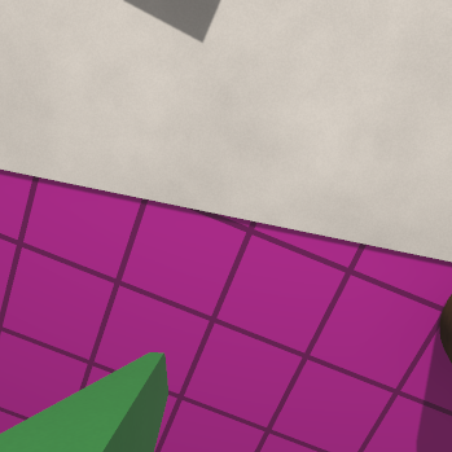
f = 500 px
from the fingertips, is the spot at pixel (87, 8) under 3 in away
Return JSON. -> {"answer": false}
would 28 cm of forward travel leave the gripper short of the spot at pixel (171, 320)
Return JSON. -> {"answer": false}
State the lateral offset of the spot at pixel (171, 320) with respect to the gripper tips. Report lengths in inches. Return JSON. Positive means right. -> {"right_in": -2.4}
